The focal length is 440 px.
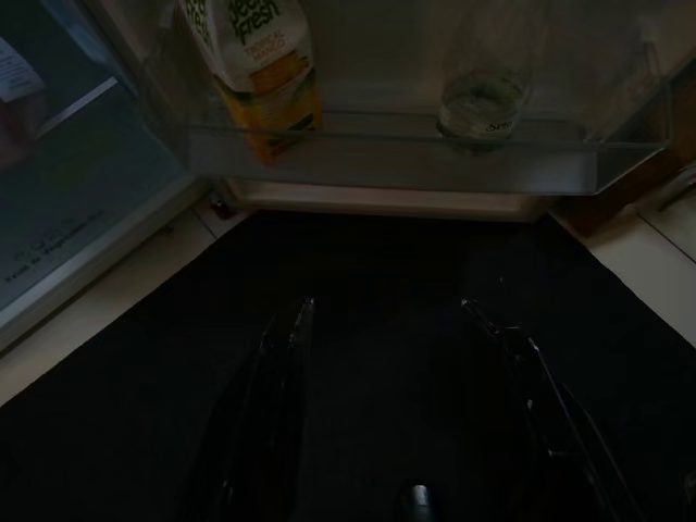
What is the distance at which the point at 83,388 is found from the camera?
667mm

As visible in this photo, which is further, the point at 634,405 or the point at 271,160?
the point at 634,405

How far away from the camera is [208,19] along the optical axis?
26.5 cm

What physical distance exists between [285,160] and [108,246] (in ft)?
1.30

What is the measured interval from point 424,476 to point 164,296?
19.16 inches

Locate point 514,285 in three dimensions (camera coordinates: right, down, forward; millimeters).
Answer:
(266, 44, 713)

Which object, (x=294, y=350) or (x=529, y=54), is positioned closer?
(x=294, y=350)

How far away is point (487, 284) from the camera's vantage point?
71.3 centimetres

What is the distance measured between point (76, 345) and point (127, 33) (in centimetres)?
54.1

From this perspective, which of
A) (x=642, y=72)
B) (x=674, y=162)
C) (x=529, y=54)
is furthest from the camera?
(x=674, y=162)

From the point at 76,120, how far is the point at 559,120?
0.52 m

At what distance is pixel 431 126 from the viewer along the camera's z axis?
0.41 meters

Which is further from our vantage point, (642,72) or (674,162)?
(674,162)

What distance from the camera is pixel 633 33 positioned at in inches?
14.06

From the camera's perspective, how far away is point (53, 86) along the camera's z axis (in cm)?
47.5

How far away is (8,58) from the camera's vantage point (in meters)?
0.43

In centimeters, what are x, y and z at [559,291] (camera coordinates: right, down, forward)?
(33.8, 5.4, 71.0)

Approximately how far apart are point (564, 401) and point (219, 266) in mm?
699

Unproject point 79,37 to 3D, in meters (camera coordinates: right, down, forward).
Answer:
(-0.313, -0.254, 0.504)

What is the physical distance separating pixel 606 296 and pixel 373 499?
0.48 m

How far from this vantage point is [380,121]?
414 mm

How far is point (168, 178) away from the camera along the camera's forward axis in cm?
66.5

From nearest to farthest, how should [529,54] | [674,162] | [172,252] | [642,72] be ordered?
1. [529,54]
2. [642,72]
3. [674,162]
4. [172,252]
